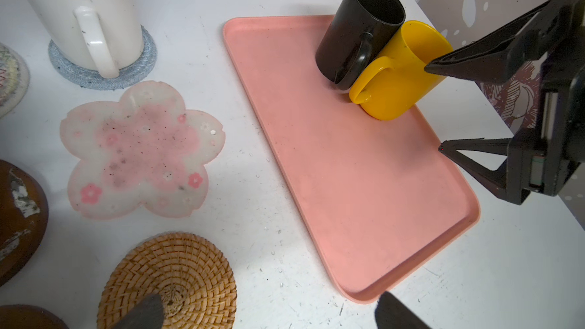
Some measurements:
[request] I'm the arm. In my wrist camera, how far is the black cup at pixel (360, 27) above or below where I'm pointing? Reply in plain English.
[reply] According to the wrist camera, the black cup at pixel (360, 27) sits relative to the claw's center line at 4.6 in up.
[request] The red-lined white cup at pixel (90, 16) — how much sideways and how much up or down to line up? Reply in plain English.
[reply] The sideways and vertical offset from the gripper's axis to the red-lined white cup at pixel (90, 16) is 5.7 in left and 4.5 in up.
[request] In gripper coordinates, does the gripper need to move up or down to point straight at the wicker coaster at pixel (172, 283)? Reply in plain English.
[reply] For pointing at the wicker coaster at pixel (172, 283), the required vertical shift in the end effector's frame is down.
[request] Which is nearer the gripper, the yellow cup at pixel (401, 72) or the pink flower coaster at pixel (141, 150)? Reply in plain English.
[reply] Considering the pink flower coaster at pixel (141, 150) and the yellow cup at pixel (401, 72), the one nearest the gripper tips turns out to be the pink flower coaster.
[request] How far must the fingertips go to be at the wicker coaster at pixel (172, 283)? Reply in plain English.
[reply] Measured from the fingertips, the wicker coaster at pixel (172, 283) is 5.2 in away.
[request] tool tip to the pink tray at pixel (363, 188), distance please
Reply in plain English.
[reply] The separation between the fingertips and the pink tray measures 9.1 in.
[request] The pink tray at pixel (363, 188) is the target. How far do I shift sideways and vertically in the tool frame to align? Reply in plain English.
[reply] Aligning the claw with the pink tray at pixel (363, 188) in the gripper frame takes 5.0 in right and 2.1 in down.
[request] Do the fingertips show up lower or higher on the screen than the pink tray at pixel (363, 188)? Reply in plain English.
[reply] The fingertips are lower in the picture.
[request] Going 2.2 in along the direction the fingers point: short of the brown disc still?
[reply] Yes
